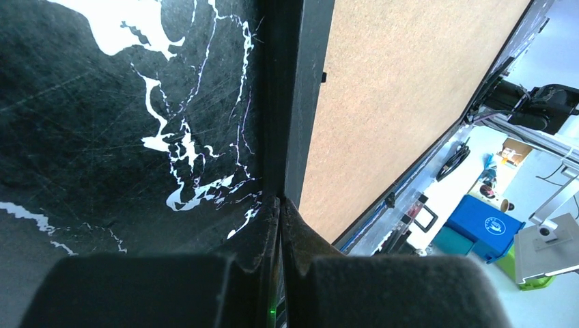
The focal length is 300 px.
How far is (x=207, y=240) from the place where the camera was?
5.67 inches

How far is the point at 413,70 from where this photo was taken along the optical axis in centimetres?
20.3

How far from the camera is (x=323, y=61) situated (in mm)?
112

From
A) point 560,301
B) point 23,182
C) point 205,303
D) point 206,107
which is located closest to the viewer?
point 205,303

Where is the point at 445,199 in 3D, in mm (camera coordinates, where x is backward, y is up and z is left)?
(-2349, -258, -1293)

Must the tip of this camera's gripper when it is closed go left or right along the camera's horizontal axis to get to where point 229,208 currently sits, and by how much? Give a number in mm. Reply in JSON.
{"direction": "left", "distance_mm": 24}

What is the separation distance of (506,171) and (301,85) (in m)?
3.328

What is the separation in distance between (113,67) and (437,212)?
8.484ft

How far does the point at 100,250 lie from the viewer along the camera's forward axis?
3.84 inches

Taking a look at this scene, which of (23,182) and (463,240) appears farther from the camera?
(463,240)

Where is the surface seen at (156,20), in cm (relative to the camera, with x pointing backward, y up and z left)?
(-6.9, 3.5, 3.0)

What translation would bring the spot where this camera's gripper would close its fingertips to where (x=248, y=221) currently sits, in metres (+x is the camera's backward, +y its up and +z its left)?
(-0.015, -0.012, 0.018)

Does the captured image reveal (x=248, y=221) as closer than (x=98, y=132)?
No

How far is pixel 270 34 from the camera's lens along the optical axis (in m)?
0.098

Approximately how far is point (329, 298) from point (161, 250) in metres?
0.109

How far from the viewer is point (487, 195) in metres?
2.502

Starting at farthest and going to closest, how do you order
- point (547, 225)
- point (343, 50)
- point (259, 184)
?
1. point (547, 225)
2. point (259, 184)
3. point (343, 50)

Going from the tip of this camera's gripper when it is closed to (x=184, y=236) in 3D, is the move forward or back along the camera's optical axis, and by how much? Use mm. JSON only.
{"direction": "back", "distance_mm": 22}

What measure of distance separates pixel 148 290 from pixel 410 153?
1.229 feet

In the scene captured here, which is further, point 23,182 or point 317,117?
point 317,117

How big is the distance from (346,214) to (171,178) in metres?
0.229

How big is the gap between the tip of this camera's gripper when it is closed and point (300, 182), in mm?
15

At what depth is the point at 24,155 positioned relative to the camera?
0.065 meters

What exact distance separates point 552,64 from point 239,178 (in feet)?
3.217

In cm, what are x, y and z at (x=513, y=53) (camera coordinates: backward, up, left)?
(-63.3, 24.6, -49.9)

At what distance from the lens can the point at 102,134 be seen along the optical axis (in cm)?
7.6

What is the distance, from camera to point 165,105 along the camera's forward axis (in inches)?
3.33
